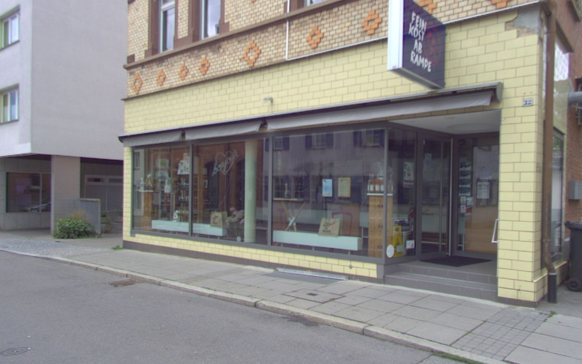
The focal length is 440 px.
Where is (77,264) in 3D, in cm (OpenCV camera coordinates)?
(-475, 179, 987)

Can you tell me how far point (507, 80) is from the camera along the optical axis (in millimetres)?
5925

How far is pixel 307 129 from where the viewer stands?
26.5 ft

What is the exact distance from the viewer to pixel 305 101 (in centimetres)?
817

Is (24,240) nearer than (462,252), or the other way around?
(462,252)

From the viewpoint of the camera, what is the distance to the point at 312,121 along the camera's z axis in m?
7.73

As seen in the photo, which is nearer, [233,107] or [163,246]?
[233,107]

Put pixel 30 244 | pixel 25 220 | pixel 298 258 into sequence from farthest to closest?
pixel 25 220 → pixel 30 244 → pixel 298 258

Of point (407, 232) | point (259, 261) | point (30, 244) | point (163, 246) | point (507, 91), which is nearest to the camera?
point (507, 91)

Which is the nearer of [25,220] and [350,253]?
[350,253]

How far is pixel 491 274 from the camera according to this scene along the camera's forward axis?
8.14 meters

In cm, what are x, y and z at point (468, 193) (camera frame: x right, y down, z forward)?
(334, 21, 828)

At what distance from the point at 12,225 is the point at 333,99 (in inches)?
715

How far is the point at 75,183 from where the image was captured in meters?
18.2

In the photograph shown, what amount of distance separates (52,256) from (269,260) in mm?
6069

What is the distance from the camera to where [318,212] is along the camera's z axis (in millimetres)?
10921

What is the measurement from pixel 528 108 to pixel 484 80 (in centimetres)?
69

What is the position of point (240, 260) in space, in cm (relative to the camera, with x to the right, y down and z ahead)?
(-104, 157, 915)

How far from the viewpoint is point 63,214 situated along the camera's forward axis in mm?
17841

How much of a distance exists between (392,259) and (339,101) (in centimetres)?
275

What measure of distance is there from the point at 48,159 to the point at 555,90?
20835mm

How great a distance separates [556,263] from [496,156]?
5300mm

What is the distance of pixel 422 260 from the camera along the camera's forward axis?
7.55 m
